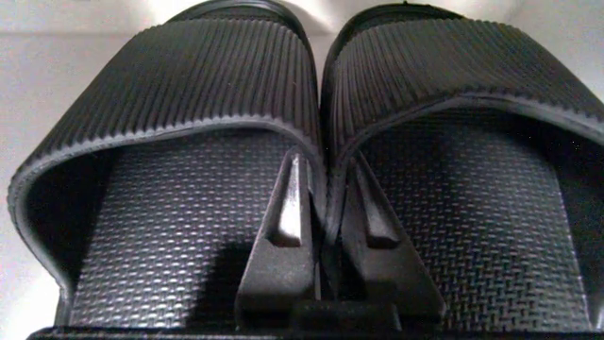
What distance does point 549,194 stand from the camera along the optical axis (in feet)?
0.421

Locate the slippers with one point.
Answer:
(217, 104)
